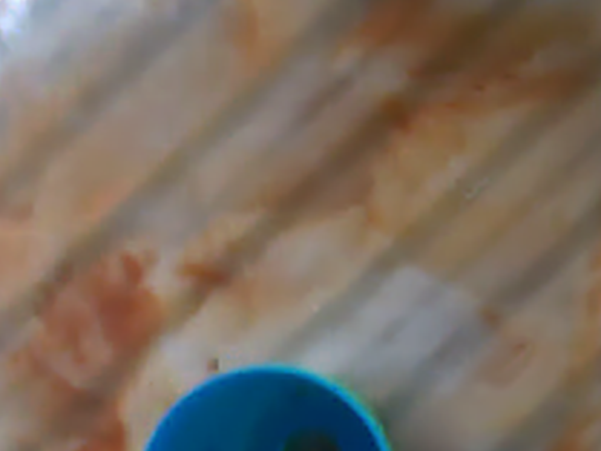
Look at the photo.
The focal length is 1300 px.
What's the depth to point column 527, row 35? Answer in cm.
47.3cm
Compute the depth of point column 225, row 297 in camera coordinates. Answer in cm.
48.1cm
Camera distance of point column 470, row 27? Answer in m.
0.477m
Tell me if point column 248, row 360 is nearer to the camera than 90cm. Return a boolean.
true
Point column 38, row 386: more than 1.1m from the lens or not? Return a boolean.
false
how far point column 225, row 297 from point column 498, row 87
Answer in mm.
126mm
